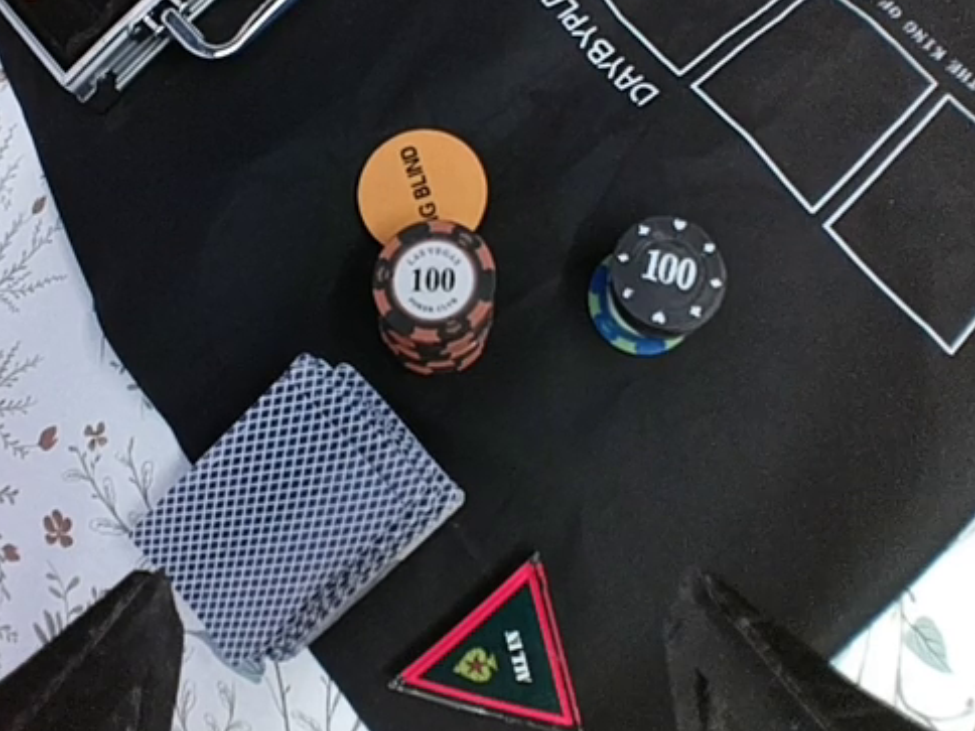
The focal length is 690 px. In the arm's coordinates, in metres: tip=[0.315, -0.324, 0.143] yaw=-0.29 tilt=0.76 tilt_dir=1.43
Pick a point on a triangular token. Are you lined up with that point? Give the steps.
Triangular token: at (500, 667)
Spot straight below the gripper: (480, 533)
Offset right in the picture ≈ 0.007 m
Offset up in the picture ≈ -0.048 m
Picture right, in the arm's axes = (cos(yaw), sin(yaw)) = (cos(-0.29), sin(-0.29)) = (0.958, -0.286)
Picture up, in the arm's axes = (-sin(yaw), cos(yaw)) = (0.286, 0.958)
Move = offset right * picture right + offset up * picture up = 0.007 * (0.958, -0.286) + (-0.048) * (0.286, 0.958) = (-0.007, -0.048) m
Target = tip + move = (0.315, -0.324) + (-0.007, -0.048) = (0.308, -0.372) m
Distance to move = sqrt((-0.007)^2 + (-0.048)^2) = 0.049 m
Lined up (within 0.02 m)? 0.049 >= 0.02, so no
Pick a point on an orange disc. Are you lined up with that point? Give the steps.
Orange disc: at (424, 174)
Spot straight below the gripper: (480, 533)
Offset right in the picture ≈ -0.018 m
Offset up in the picture ≈ 0.130 m
Picture right, in the arm's axes = (cos(yaw), sin(yaw)) = (cos(-0.29), sin(-0.29)) = (0.958, -0.286)
Picture up, in the arm's axes = (-sin(yaw), cos(yaw)) = (0.286, 0.958)
Move = offset right * picture right + offset up * picture up = -0.018 * (0.958, -0.286) + 0.130 * (0.286, 0.958) = (0.020, 0.130) m
Target = tip + move = (0.315, -0.324) + (0.020, 0.130) = (0.335, -0.194) m
Distance to move = sqrt(0.020^2 + 0.130^2) = 0.132 m
Lined up (within 0.02 m)? 0.132 >= 0.02, so no
